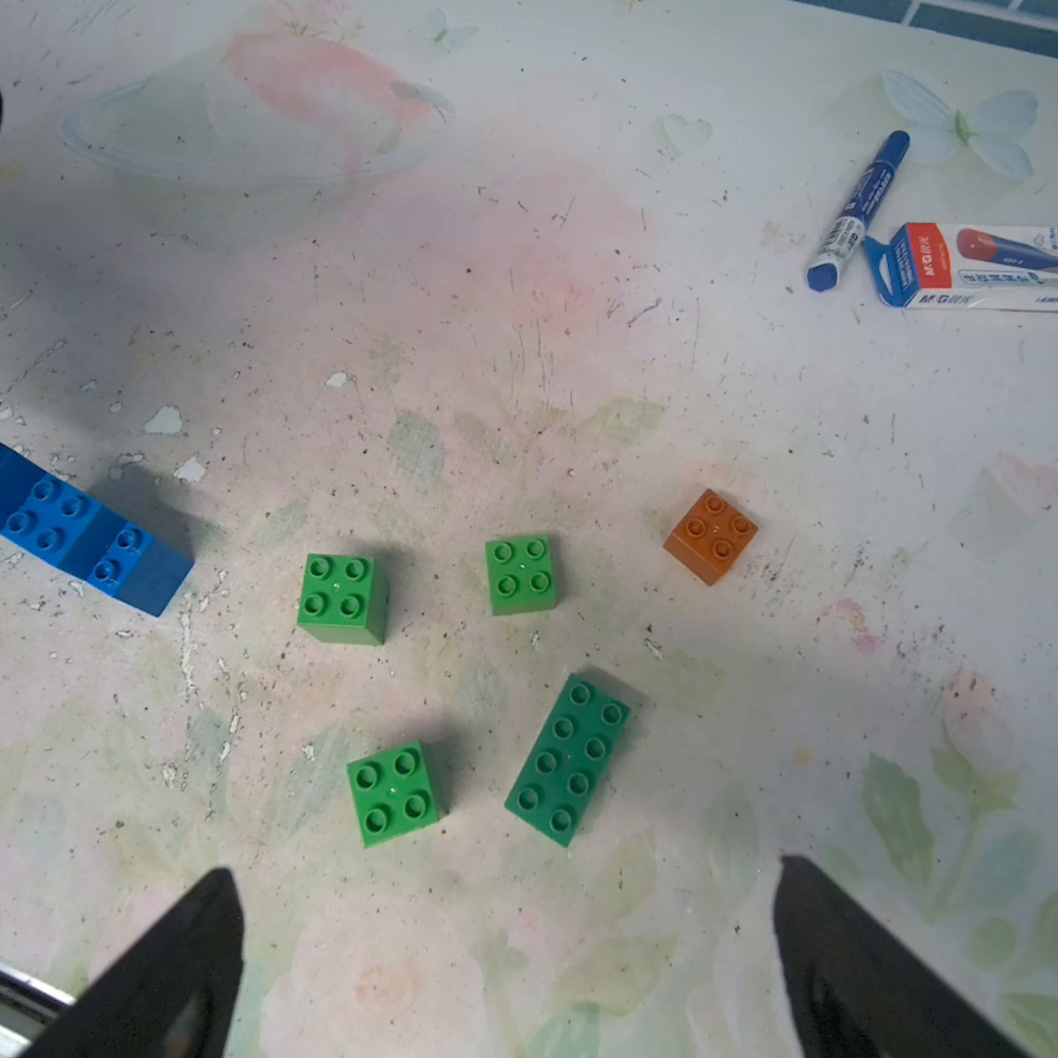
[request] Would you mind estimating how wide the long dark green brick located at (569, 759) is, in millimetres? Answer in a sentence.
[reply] From the image, the width of the long dark green brick located at (569, 759) is estimated at 32 mm.
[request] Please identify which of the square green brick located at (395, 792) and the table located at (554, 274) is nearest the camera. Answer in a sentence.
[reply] Of the square green brick located at (395, 792) and the table located at (554, 274), the one in front from the camera's view is the square green brick.
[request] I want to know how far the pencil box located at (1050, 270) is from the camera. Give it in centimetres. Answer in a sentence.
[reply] The z-distance from the camera to the pencil box located at (1050, 270) is 34.6 cm.
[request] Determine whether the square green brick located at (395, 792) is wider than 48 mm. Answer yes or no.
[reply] no
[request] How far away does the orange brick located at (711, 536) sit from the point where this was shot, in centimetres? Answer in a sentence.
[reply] The distance from the camera to the orange brick located at (711, 536) is 29.3 cm.
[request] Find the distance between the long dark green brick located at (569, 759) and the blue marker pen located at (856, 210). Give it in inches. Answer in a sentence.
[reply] The estimated distance from the blue marker pen located at (856, 210) to the long dark green brick located at (569, 759) is 13.4 in.
